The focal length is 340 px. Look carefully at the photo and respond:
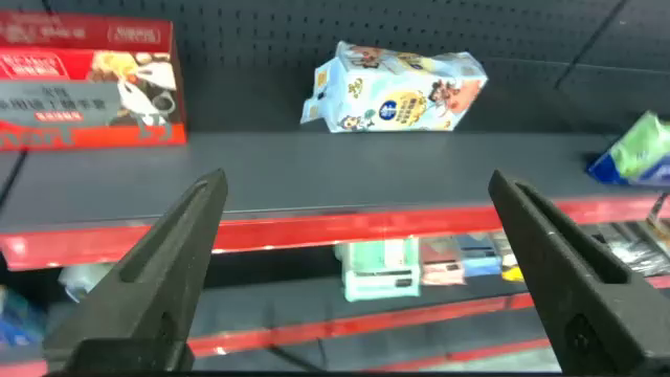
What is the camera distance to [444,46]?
0.61 meters

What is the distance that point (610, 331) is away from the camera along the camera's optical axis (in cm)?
6.9

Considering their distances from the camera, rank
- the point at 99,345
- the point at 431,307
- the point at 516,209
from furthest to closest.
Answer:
the point at 431,307
the point at 516,209
the point at 99,345

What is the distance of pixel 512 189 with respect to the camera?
0.11 meters

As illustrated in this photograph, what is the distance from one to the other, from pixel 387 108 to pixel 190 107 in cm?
27.2

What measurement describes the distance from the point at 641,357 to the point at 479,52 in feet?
2.24

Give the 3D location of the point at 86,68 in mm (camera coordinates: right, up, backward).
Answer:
(-240, 122, -329)

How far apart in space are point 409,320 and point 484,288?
0.725 ft

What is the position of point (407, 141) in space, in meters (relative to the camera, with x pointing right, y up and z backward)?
(0.109, 0.079, -0.510)

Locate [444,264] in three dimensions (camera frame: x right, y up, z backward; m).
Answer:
(0.269, -0.170, -0.843)

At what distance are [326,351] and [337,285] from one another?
1.321ft

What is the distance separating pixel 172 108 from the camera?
380 millimetres

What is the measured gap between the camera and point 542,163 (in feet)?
1.72

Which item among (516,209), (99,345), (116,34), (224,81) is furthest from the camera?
(224,81)

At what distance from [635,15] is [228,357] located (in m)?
1.13

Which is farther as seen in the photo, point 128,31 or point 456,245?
point 456,245

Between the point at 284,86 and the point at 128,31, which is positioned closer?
the point at 128,31

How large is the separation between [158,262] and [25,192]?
39.1 cm

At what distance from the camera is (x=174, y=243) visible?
89mm

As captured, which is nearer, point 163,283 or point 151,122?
point 163,283

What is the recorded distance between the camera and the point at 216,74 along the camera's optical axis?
529 mm

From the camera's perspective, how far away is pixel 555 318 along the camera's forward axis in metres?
0.09

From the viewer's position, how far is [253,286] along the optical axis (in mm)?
754
